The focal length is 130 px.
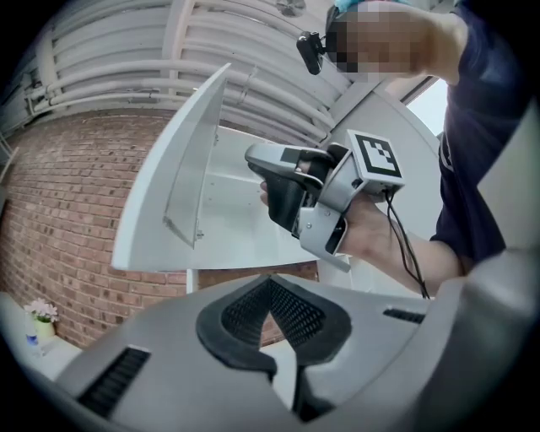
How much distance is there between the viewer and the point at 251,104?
2.915 ft

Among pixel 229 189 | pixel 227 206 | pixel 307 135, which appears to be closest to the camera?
pixel 229 189

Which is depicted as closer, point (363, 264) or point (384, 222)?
point (384, 222)

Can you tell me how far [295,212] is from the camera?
0.161m

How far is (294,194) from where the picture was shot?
0.522 ft

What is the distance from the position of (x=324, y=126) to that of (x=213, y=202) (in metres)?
1.530

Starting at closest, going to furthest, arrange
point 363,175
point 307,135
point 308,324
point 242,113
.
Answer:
1. point 308,324
2. point 363,175
3. point 242,113
4. point 307,135

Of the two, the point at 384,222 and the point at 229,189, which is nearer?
the point at 384,222

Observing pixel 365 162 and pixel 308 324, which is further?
pixel 365 162

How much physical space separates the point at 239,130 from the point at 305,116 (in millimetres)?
897

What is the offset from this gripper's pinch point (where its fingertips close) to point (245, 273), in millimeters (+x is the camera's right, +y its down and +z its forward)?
(-143, 266, 531)

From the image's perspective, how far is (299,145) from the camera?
1.530m

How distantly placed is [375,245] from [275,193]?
134 millimetres

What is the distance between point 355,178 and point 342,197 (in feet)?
0.071

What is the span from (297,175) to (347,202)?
5.8 centimetres

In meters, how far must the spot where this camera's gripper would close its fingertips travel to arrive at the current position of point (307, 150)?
0.128

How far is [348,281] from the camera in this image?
56.5cm

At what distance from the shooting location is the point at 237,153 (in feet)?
2.292

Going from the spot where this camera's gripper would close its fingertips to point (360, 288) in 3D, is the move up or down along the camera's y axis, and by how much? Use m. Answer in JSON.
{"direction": "down", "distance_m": 0.446}

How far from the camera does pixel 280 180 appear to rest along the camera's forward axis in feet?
0.528

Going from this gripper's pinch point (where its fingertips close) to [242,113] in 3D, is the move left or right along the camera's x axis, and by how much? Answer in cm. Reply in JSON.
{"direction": "left", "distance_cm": 26.4}

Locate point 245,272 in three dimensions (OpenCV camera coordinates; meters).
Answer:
(-0.135, 0.315, 0.643)

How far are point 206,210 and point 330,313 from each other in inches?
25.92

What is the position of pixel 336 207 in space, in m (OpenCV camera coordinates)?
(0.062, -0.006, 0.112)

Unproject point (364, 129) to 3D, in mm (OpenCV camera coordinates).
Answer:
(1000, -909, 1024)

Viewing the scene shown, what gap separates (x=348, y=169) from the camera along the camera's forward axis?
0.103m

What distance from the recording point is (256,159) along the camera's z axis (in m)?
0.144
